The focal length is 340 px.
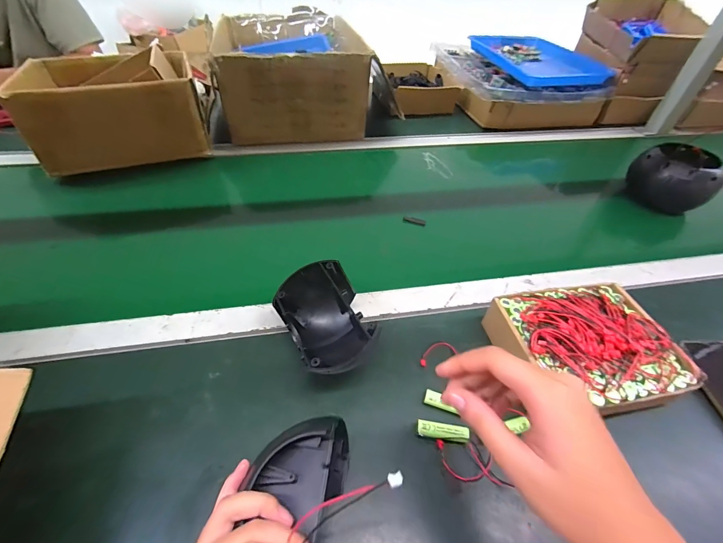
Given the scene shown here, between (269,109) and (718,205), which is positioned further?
(718,205)

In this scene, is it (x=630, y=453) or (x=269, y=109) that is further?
(x=269, y=109)

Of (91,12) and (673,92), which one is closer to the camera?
(673,92)

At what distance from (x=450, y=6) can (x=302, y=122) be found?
5.859ft

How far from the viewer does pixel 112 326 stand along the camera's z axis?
0.403 m

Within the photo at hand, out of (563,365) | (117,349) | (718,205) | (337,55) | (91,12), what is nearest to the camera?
(563,365)

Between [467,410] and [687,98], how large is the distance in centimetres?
103.8

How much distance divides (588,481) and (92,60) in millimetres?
965

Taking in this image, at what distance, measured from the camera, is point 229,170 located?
0.713 metres

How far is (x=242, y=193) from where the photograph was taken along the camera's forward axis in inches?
29.43

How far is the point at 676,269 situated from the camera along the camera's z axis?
516mm

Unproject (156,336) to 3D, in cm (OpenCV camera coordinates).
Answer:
(-24.3, 7.6, 39.6)

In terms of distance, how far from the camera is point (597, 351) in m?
0.341

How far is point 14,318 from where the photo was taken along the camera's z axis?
0.484 meters

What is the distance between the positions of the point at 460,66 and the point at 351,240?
543 millimetres

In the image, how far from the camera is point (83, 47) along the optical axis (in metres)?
0.905

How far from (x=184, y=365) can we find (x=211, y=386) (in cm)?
4.1

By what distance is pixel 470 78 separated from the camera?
80.9cm

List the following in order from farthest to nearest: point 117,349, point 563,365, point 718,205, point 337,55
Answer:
1. point 718,205
2. point 337,55
3. point 117,349
4. point 563,365

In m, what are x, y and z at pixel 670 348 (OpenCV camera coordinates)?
(0.320, 0.079, 0.358)

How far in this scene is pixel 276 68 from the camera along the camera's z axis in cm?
63.2

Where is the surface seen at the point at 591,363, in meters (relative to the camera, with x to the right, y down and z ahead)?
(0.224, 0.090, 0.336)

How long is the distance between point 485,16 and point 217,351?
2336 mm
